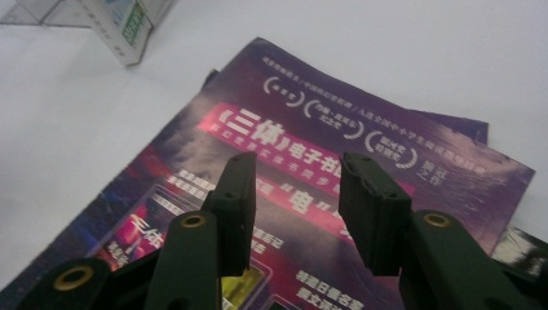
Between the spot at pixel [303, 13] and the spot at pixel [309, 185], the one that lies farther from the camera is the spot at pixel [303, 13].
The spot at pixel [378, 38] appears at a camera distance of 224 mm.
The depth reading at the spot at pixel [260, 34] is 251 mm.
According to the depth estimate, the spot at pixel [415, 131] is 155 mm from the camera.
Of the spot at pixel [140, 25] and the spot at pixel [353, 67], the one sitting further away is the spot at pixel [140, 25].
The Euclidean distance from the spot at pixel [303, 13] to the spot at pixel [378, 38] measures 73 mm.
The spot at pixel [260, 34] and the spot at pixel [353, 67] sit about 91 mm from each other.
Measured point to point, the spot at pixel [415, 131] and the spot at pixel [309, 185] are 66 mm apart.
